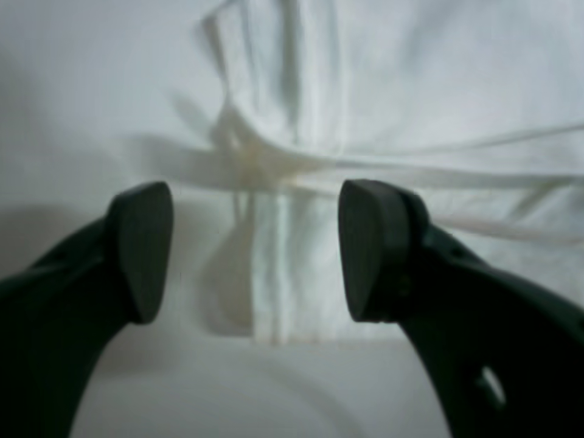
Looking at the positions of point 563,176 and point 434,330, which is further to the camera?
point 563,176

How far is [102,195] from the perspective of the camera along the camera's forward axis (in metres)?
0.20

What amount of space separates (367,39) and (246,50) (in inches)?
2.61

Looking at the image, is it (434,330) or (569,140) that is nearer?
(434,330)

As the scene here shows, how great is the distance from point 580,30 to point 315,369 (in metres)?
0.22

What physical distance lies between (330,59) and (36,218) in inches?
8.05

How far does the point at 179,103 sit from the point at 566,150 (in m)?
0.21

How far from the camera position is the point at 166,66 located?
0.19m

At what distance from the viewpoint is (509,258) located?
0.18 meters

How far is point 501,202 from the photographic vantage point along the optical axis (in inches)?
6.99

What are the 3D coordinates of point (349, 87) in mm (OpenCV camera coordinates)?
(31, -71, 183)

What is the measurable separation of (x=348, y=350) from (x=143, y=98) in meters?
0.19

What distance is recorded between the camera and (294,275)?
19.0 centimetres

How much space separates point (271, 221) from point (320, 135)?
0.179 feet

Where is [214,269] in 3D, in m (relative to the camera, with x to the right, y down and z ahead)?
(-0.047, 0.030, 0.195)

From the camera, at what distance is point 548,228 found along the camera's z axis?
0.576 feet

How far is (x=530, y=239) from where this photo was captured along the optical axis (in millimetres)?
176

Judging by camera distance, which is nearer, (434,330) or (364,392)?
(434,330)

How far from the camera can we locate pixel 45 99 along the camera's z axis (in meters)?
0.19

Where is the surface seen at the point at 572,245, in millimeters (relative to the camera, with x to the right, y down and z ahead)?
(138, 13, 174)

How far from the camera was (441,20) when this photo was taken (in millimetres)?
178
